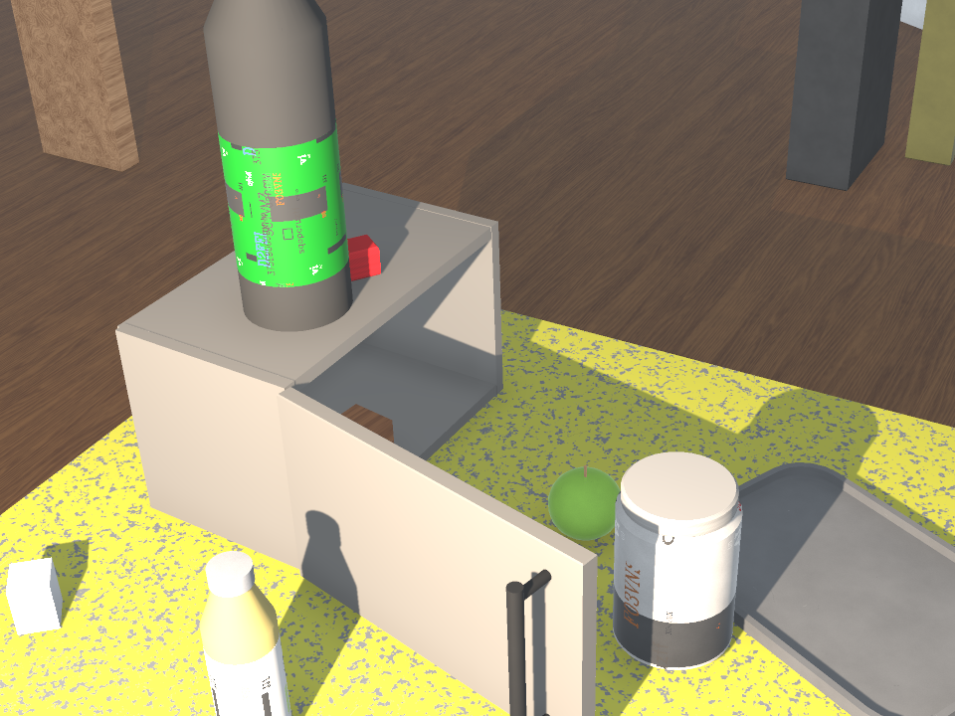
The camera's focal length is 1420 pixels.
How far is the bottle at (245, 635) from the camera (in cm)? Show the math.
True size ≈ 5.0 cm
Edges: (202, 642), (278, 630)
Size in pixels = √((278 − 202)² + (642 − 630)²) = 77 px
Distance from the camera = focal length × true size / size in pixels = 1420 × 5.0 / 77 = 92.2 cm
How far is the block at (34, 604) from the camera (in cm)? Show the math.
True size ≈ 5.4 cm
Edges: (28, 560), (39, 630)
Size in pixels = √((39 − 28)² + (630 − 560)²) = 71 px
Distance from the camera = focal length × true size / size in pixels = 1420 × 5.4 / 71 = 108.0 cm
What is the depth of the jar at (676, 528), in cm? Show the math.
True size ≈ 15.5 cm
Edges: (665, 668), (683, 453)
Size in pixels = √((683 − 665)² + (668 − 453)²) = 216 px
Distance from the camera = focal length × true size / size in pixels = 1420 × 15.5 / 216 = 101.9 cm
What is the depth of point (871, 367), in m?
2.800
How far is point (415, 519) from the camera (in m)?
0.972
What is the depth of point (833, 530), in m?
1.149
